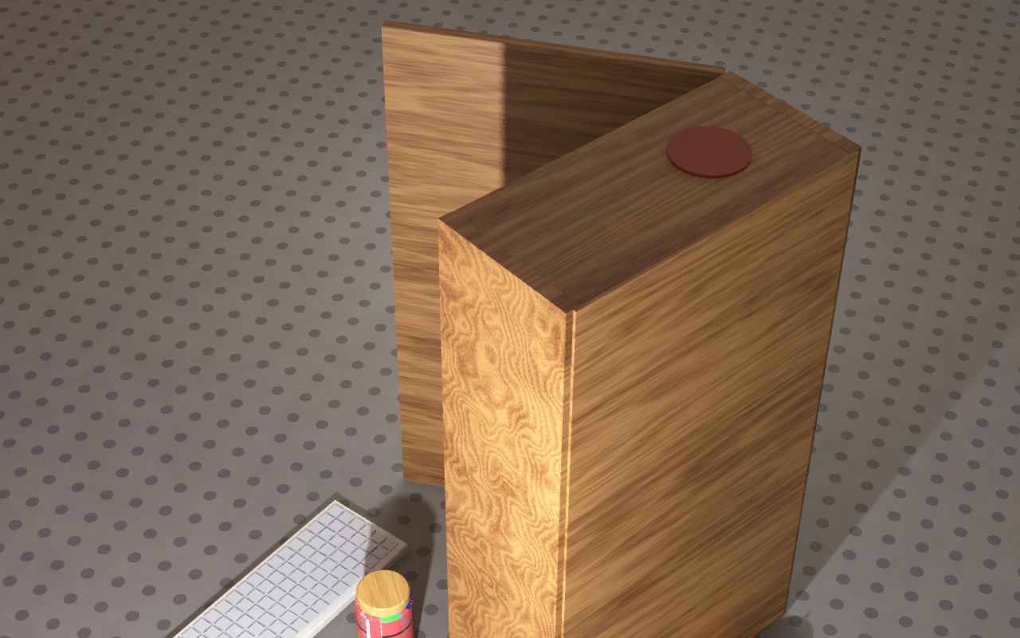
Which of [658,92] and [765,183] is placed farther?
[658,92]

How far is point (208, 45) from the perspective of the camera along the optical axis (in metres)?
3.25

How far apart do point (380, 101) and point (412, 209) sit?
3.442 ft

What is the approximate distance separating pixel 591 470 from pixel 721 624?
0.47 m

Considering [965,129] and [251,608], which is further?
[965,129]

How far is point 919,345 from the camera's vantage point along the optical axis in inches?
103.56

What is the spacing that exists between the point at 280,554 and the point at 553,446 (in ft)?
2.31

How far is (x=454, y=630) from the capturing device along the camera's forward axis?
2067 mm

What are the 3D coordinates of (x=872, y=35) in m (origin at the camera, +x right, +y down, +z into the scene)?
(0.675, -0.527, 3.289)

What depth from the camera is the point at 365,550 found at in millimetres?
2298

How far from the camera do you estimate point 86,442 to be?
2.47 metres

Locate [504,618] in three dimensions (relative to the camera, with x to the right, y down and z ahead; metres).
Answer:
(-0.006, 0.329, 1.947)

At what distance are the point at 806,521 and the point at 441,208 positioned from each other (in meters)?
0.68

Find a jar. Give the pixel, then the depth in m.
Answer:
(384,606), 2.100 m

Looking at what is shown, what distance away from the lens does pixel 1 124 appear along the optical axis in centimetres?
305.6

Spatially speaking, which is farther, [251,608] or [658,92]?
[251,608]

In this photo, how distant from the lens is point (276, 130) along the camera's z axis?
3.05 metres

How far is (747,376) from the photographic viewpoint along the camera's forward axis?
6.079 feet
